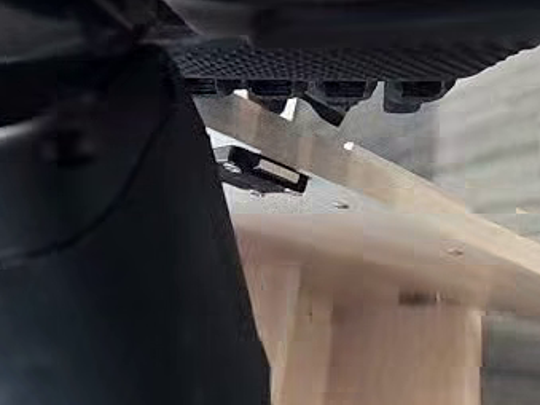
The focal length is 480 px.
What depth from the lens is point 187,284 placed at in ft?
0.238

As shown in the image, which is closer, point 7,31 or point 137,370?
point 7,31

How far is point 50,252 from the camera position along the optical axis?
0.200 feet

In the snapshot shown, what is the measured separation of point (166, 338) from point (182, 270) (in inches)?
0.40

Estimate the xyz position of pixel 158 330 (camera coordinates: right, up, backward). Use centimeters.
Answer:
(-1.6, -1.9, -7.0)

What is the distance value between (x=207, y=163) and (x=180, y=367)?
1.22 inches

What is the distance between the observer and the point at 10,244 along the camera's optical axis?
0.059 metres

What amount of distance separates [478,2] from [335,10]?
1.7 cm

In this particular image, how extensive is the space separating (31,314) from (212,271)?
0.027 meters

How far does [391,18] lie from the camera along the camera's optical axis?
2.36 inches

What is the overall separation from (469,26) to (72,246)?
5.7cm

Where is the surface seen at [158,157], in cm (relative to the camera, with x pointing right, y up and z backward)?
(-1.4, 0.6, -6.0)

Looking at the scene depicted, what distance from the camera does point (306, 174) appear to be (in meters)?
0.154

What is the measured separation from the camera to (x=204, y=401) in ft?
0.249

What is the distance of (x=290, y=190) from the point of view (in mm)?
150

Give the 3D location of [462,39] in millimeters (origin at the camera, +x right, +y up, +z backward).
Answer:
(26, 22, -63)

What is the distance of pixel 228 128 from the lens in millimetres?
116

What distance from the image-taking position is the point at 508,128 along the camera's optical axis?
0.999 metres

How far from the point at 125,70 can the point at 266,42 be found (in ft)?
0.067
